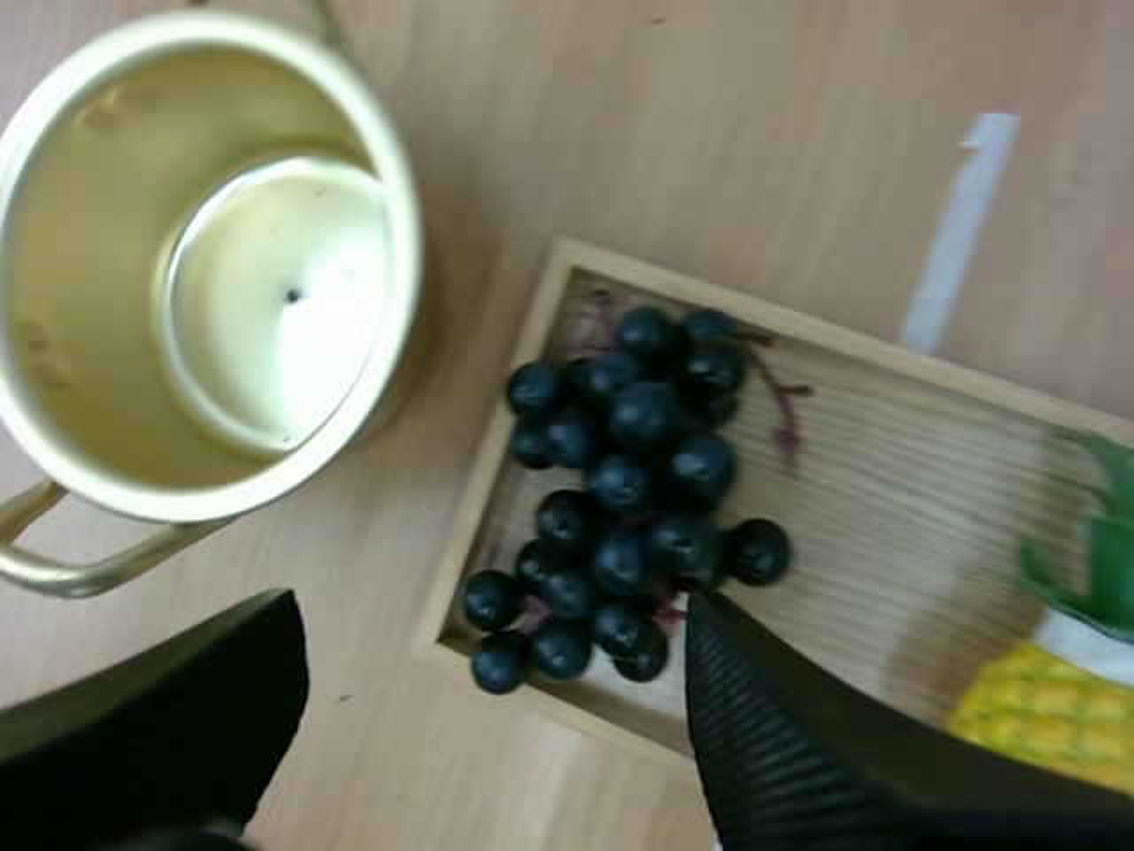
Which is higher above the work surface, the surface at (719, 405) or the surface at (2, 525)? surface at (2, 525)
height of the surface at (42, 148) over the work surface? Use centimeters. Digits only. 7.2
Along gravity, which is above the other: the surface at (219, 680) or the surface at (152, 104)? surface at (219, 680)
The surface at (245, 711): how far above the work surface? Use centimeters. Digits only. 17.6
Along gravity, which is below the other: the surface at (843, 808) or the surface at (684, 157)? surface at (684, 157)
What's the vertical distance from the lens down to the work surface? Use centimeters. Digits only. 26.2
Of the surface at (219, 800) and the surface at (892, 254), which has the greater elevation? surface at (219, 800)
